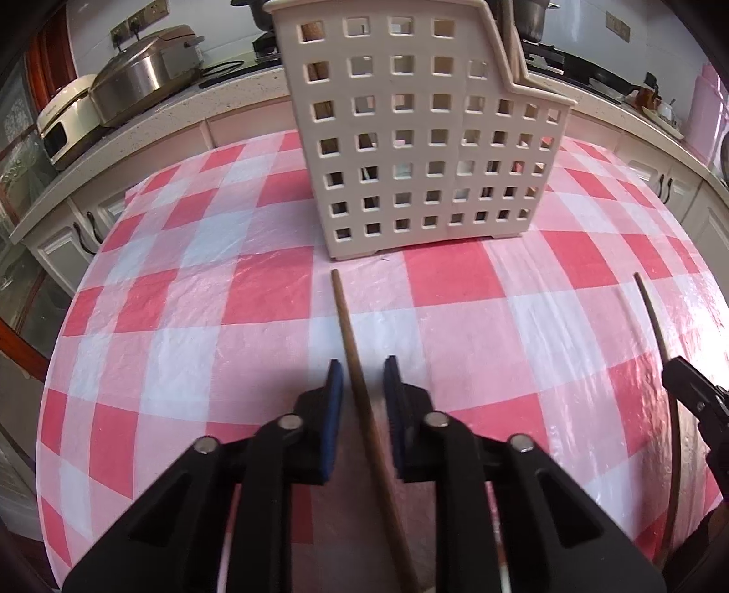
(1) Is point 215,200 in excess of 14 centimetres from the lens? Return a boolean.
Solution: true
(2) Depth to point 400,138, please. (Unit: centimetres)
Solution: about 11.5 centimetres
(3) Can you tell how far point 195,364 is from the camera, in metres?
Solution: about 0.140 metres
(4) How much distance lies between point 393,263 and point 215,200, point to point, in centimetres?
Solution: about 19.4 centimetres
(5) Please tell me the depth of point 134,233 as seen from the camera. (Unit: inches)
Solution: about 9.2 inches
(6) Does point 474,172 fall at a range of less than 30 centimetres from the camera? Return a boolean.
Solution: true
